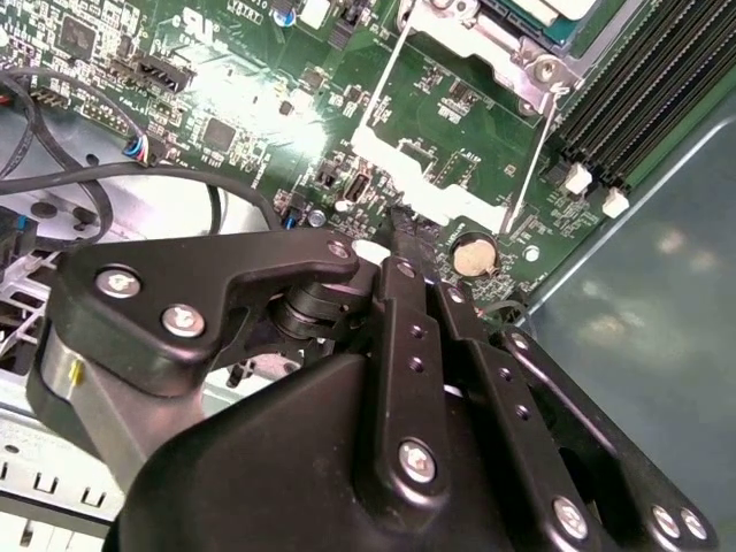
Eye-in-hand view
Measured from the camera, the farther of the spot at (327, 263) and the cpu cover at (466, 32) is the cpu cover at (466, 32).
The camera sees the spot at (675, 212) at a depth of 17.4 centimetres.
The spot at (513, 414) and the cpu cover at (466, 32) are 13.2 centimetres apart.
